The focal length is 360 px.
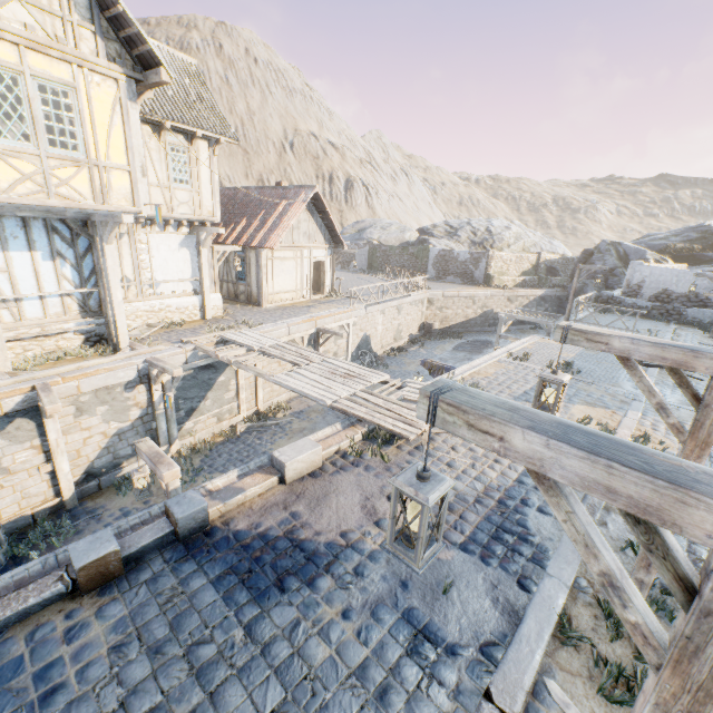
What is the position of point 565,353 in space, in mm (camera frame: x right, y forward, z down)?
(7970, 13602, -106)

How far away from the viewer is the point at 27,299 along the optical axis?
9406 mm

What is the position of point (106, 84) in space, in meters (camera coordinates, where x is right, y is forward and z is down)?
(-5.68, 8.09, -6.18)

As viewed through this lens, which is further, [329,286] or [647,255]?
[647,255]

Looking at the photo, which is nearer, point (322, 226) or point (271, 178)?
point (322, 226)

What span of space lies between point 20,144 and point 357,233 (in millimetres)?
37914

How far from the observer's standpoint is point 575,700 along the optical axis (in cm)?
318

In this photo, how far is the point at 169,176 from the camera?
41.3 ft

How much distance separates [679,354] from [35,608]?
6.74m

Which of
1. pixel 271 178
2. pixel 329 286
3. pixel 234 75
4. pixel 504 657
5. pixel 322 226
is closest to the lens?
pixel 504 657

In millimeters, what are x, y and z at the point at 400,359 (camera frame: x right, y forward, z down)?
(2706, 21922, 171)

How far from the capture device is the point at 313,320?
638 inches

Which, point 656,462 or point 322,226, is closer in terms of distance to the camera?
point 656,462

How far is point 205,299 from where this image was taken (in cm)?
1500

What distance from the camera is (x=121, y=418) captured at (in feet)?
32.9

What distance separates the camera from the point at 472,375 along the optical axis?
35.1ft

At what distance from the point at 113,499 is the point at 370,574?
8658 mm

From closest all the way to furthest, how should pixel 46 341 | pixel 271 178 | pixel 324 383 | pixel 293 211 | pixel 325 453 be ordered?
pixel 325 453, pixel 324 383, pixel 46 341, pixel 293 211, pixel 271 178

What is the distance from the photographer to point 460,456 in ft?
21.9

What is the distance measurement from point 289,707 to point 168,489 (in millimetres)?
3772

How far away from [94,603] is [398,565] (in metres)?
3.33

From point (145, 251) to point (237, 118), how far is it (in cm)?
6991

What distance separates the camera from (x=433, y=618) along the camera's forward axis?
3.79 meters
